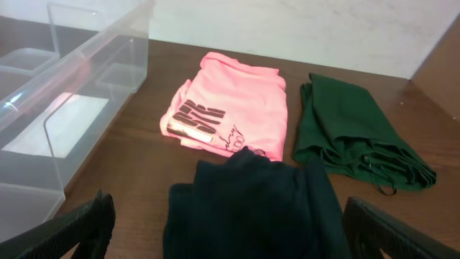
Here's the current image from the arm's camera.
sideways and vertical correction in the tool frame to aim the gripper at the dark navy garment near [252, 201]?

Shift 2.6 centimetres to the right and 10.3 centimetres down.

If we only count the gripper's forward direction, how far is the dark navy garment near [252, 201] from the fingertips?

12.2 centimetres more.

